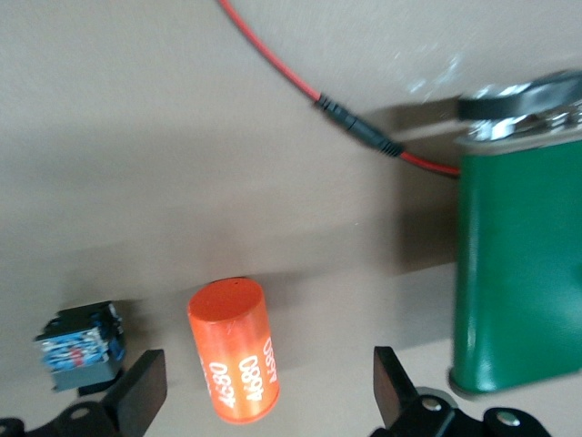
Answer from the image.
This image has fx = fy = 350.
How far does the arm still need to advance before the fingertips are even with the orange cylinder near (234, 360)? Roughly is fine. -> 4 cm
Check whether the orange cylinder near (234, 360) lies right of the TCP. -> Nope
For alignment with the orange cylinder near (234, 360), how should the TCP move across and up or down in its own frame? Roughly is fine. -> Left by 2 cm, then down by 2 cm
